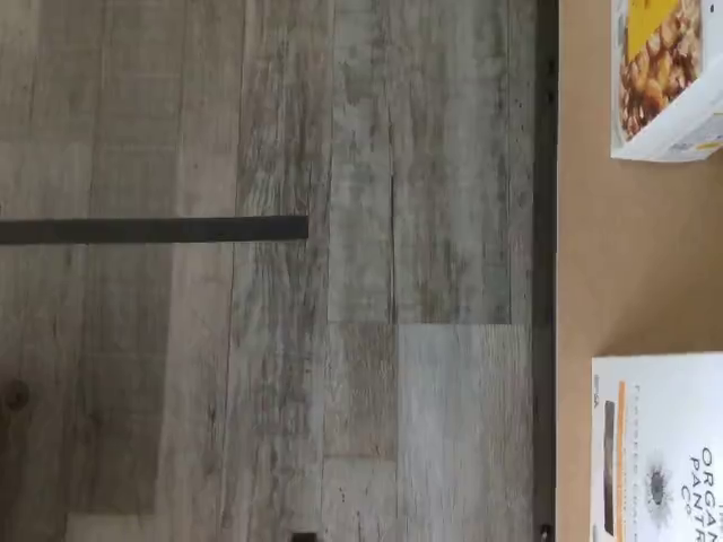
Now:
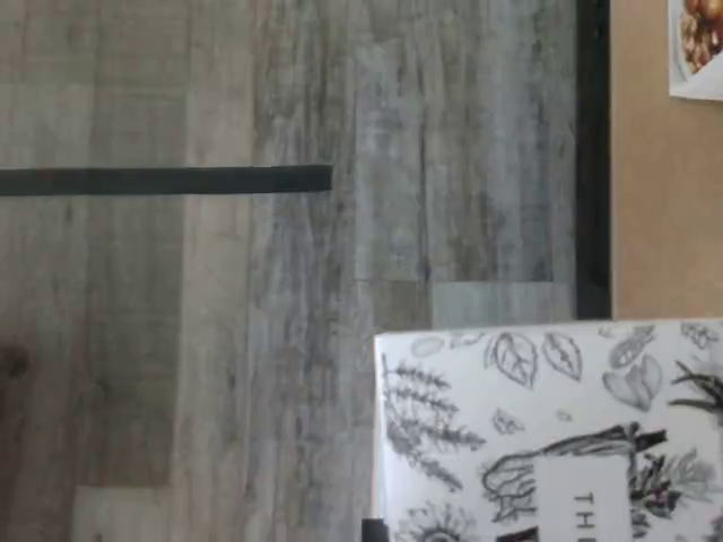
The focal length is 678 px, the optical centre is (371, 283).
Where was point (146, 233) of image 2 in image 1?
[137, 277]
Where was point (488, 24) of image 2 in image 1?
[453, 85]
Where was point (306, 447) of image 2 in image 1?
[280, 478]
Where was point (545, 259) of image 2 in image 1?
[503, 302]
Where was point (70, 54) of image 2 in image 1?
[73, 115]
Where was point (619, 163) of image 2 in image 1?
[562, 217]
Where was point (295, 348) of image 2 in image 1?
[271, 385]
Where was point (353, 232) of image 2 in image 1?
[326, 276]
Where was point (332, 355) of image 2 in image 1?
[306, 391]
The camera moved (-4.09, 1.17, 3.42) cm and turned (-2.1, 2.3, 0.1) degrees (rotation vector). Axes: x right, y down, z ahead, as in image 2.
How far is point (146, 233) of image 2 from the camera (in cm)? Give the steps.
In image 1: (137, 277)
Lens distortion: small
Corrected for the turn = (137, 277) rotated by (2.1, -2.3, -0.1) degrees = (106, 252)
Parallax in x = 106 - 146 = -40 px
Pixels from centre = 106 - 371 = -265 px
Depth = (focal length × move right - pixels from centre × move ahead) / parallax = (678 × (-4.09) - (-265) × 3.42) / (-40) = (-2773.02 - (-906.3)) / (-40) = -1866.72 / (-40) = 46.7 cm
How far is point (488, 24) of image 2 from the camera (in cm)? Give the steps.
In image 1: (453, 85)
Lens distortion: small
Corrected for the turn = (453, 85) rotated by (2.1, -2.3, -0.1) degrees = (426, 58)
Parallax in x = 426 - 488 = -62 px
Pixels from centre = 426 - 371 = 55 px
Depth = (focal length × move right - pixels from centre × move ahead) / parallax = (678 × (-4.09) - 55 × 3.42) / (-62) = (-2773.02 - 188.1) / (-62) = -2961.12 / (-62) = 47.8 cm
